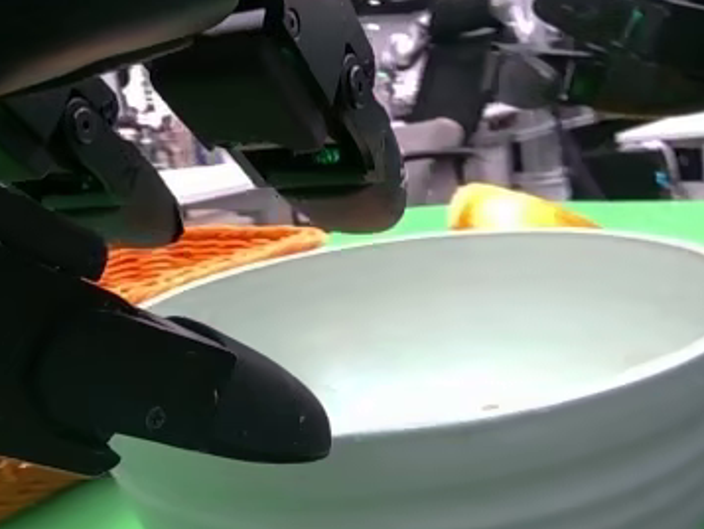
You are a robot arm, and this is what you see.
> does pixel (399, 366) sit closer to the lens than pixel (527, 480) does
Yes or no?
no
> Farther one, pixel (527, 131) or pixel (632, 500)?
pixel (527, 131)
> So how far away from us is pixel (673, 494) in this picture? A rough figure will do.
~18 centimeters
> If I'm looking through this camera, how far away is pixel (501, 149)? A rough figure will do.
~281 centimeters
> Give me the range from the camera to pixel (624, 413). A rough figure will do.
~16 centimeters
